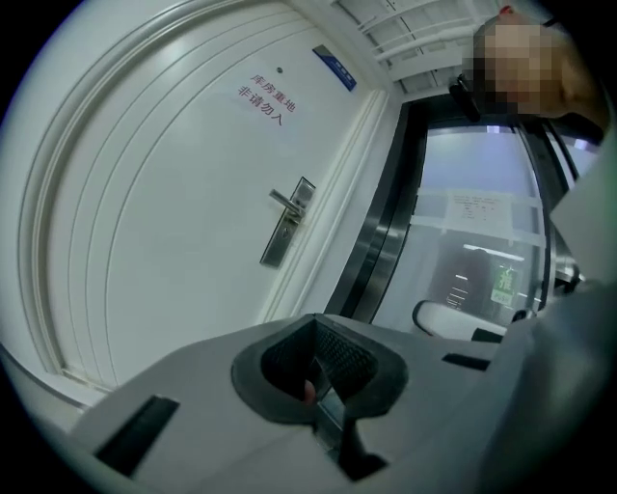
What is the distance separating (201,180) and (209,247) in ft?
0.59

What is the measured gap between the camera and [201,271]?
0.35 meters

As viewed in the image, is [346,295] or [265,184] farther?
[346,295]

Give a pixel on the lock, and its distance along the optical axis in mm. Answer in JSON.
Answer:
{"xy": [287, 226], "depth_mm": 482}

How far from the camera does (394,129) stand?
29.22 inches

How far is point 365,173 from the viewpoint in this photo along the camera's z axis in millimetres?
633

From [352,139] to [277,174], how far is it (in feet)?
1.28

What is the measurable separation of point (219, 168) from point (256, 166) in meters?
0.11

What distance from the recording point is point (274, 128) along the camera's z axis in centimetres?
38.3

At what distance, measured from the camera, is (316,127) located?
465 mm

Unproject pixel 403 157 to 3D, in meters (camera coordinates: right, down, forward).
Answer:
(0.555, -0.523, 0.700)

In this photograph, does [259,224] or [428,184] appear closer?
[259,224]

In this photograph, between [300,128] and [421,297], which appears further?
[421,297]

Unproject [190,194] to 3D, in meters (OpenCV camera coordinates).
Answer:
(-0.308, -0.132, 0.301)

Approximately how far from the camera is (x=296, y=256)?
0.50 metres

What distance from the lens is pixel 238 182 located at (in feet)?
1.21

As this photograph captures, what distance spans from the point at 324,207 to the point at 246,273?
1.160 ft

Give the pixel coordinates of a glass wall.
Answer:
(464, 252)

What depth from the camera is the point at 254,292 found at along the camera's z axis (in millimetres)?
464
